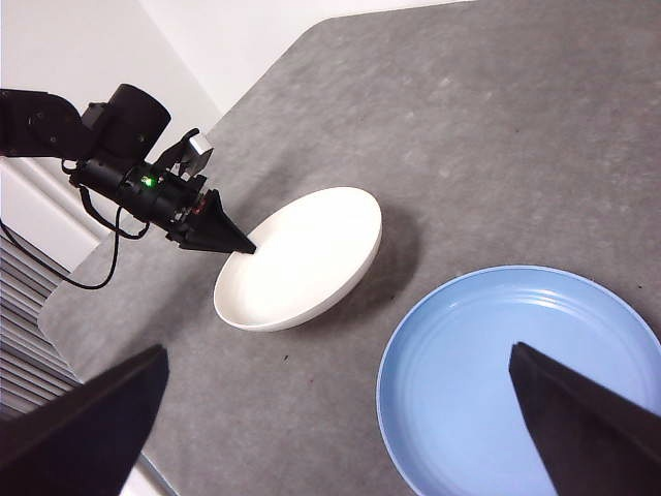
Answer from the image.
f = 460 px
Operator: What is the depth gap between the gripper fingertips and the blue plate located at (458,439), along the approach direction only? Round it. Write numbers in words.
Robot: sixteen centimetres
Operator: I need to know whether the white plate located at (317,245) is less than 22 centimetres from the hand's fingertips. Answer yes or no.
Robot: no
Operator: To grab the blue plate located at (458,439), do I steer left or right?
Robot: right
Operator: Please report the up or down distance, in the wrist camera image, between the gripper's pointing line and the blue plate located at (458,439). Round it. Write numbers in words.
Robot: down by eighteen centimetres
